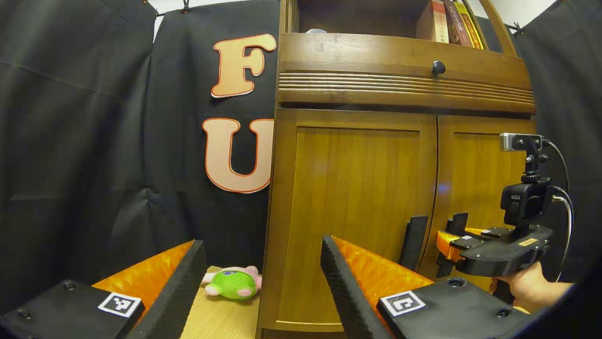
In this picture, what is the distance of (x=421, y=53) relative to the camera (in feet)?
1.200

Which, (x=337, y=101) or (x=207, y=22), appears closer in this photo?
(x=337, y=101)

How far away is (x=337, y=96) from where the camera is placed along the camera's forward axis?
0.374 metres

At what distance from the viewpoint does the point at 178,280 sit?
0.321 ft

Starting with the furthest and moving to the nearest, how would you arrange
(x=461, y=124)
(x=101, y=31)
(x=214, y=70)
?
(x=214, y=70) > (x=101, y=31) > (x=461, y=124)

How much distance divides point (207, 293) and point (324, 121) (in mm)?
667

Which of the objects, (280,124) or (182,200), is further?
(182,200)

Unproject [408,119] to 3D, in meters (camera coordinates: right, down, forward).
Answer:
(0.182, -0.086, 0.378)

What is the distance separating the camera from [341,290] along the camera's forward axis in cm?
11.0

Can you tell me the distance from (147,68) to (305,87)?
0.888 m

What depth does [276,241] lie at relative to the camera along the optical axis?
394mm

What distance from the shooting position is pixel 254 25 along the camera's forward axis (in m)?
0.932

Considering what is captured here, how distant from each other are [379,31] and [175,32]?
965 mm

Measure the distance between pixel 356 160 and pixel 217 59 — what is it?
0.868 metres

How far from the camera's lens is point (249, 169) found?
2.999 feet

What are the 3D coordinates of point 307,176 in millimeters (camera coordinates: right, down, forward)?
(11, 12, 389)

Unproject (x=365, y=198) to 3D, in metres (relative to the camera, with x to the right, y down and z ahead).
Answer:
(0.104, 0.055, 0.389)

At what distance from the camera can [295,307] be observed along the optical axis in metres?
0.409

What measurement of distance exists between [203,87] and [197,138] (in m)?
0.252

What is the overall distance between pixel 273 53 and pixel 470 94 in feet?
2.592

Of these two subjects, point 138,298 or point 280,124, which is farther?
point 280,124

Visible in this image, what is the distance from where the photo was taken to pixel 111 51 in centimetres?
59.9

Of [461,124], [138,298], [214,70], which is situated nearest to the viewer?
[138,298]
